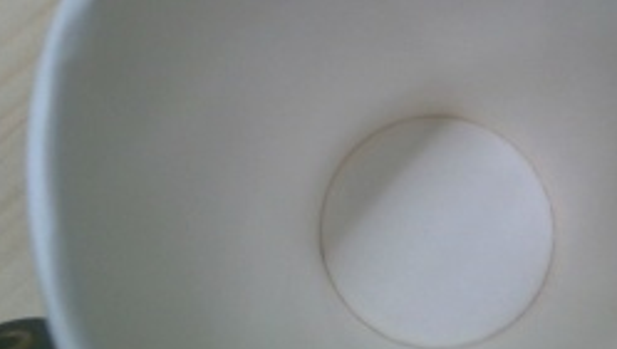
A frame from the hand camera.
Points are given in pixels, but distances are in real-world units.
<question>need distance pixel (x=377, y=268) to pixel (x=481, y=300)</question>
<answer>2 cm</answer>
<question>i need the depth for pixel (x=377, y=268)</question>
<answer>12 cm</answer>
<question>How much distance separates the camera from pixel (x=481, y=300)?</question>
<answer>11 cm</answer>
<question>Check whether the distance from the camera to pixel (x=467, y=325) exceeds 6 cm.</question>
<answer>yes</answer>
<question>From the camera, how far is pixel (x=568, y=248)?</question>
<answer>10 cm</answer>
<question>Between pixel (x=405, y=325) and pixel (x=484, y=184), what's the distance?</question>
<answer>4 cm</answer>
